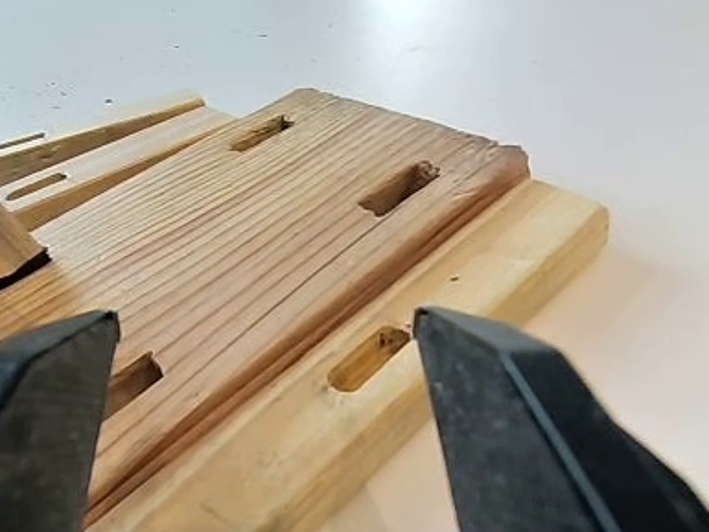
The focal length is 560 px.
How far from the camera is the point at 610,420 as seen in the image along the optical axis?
0.067m

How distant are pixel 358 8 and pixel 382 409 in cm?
39.1

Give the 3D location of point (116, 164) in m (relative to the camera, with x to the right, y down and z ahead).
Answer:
(-0.116, -0.050, 0.263)

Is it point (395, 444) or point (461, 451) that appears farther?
point (395, 444)

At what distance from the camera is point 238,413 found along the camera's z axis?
0.462 ft

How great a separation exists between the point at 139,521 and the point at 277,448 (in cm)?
3.6

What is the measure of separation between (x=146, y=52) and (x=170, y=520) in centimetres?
41.3

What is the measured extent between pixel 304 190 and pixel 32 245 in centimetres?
10.3

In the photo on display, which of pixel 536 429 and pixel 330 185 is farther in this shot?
pixel 330 185

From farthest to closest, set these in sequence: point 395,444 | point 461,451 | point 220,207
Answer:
point 220,207
point 395,444
point 461,451

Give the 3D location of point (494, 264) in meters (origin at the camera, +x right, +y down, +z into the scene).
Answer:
(0.044, 0.000, 0.183)

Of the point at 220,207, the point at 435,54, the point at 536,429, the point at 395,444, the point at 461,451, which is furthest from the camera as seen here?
the point at 435,54

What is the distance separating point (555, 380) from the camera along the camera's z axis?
2.82 inches

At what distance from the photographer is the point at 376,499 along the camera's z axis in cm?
14.8

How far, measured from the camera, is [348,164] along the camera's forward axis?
0.737ft

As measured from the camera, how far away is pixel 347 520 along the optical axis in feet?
0.475

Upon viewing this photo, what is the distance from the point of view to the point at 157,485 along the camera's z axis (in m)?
0.127

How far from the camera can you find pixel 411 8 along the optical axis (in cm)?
43.6

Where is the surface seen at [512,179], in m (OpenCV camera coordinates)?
(0.056, -0.031, 0.212)

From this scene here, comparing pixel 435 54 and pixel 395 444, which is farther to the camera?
pixel 435 54

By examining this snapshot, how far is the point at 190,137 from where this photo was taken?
0.910ft

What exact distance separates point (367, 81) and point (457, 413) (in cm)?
29.5

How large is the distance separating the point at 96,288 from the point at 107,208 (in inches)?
2.04
